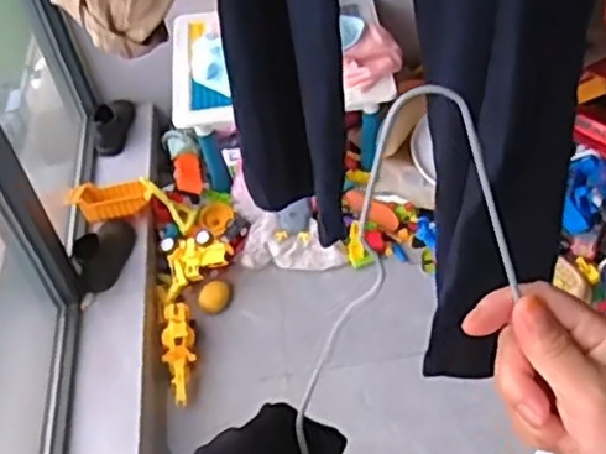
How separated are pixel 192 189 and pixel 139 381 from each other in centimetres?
55.2

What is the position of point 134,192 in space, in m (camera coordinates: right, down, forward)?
(-0.381, -0.080, 1.823)

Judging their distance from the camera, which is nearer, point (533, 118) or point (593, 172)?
point (533, 118)

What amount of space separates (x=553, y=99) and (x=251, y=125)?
41.0 centimetres

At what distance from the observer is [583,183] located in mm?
1750

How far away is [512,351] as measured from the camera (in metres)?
0.370

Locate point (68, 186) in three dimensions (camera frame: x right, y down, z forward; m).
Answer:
(-0.565, -0.100, 1.958)

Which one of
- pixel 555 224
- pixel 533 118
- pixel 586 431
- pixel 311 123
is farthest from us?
pixel 311 123

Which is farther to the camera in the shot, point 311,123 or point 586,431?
point 311,123

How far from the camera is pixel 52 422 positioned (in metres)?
1.544

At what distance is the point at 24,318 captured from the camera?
1789 mm

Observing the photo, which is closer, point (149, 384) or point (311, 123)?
point (311, 123)

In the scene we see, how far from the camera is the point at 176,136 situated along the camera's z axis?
6.746ft

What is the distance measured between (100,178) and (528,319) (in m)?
1.773

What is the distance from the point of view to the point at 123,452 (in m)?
1.465

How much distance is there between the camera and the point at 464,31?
0.610 metres

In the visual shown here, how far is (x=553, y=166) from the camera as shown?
66.4 cm

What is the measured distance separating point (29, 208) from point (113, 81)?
637mm

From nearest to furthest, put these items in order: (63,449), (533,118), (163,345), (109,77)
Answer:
(533,118), (63,449), (163,345), (109,77)

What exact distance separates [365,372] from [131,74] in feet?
3.251

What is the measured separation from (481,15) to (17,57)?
1668 mm

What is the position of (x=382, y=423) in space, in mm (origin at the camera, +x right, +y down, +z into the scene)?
(160, 390, 1585)

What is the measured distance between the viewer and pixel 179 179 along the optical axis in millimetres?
1996
